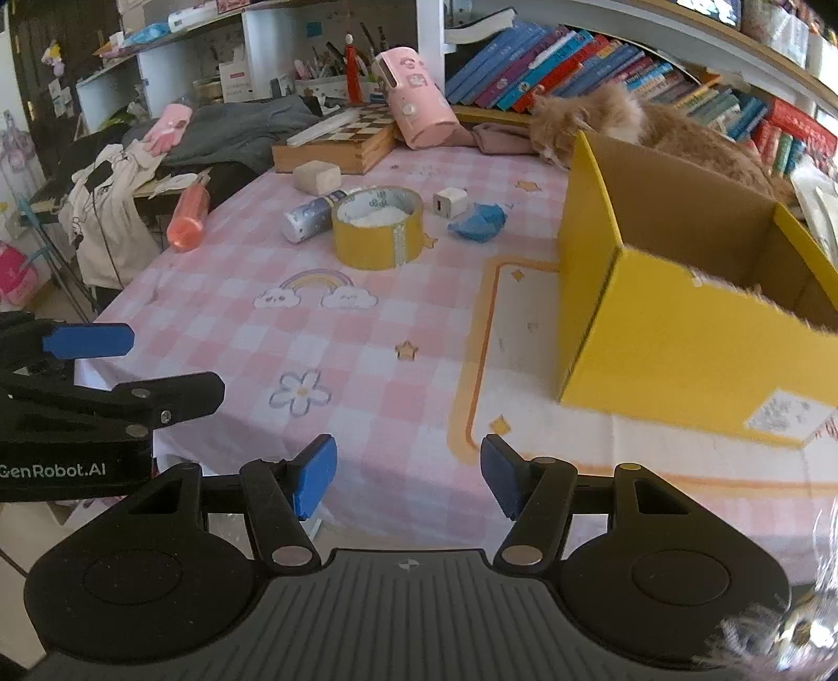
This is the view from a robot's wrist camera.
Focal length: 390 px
The tape roll measures 3.1 inches across.
Between the fuzzy pink glove and the box at [699, 299], the greater distance from the camera belongs to the fuzzy pink glove.
The tape roll appears at a camera distance of 12.6 inches.
